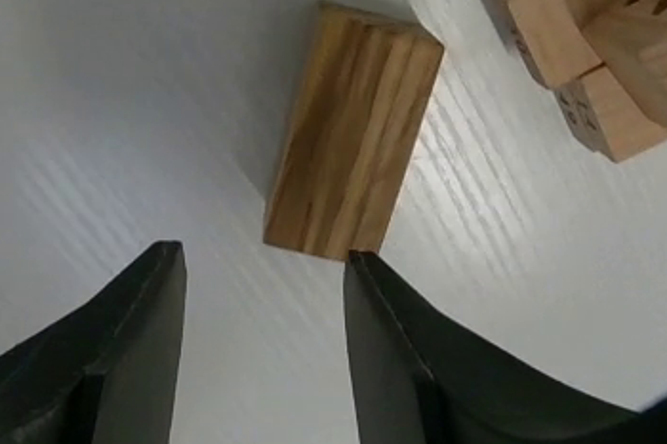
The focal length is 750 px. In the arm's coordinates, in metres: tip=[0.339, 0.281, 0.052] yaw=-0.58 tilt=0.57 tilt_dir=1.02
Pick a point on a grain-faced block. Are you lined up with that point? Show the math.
Grain-faced block: at (374, 65)
Going straight down, the gripper lands at: (261, 203)
Error right in the picture ≈ 0.026 m
Error up in the picture ≈ 0.035 m
Picture right, in the arm's axes = (cos(yaw), sin(yaw)) = (cos(-0.58), sin(-0.58)) = (0.836, -0.548)
Picture up, in the arm's axes = (-sin(yaw), cos(yaw)) = (0.548, 0.836)
Move = error right · picture right + error up · picture up = 0.026 · (0.836, -0.548) + 0.035 · (0.548, 0.836) = (0.041, 0.015) m
Goal = tip + move = (0.339, 0.281) + (0.041, 0.015) = (0.380, 0.296) m
Distance to move = √(0.041² + 0.015²) = 0.044 m
Lined up (within 0.02 m)? 0.044 ≥ 0.02, so no
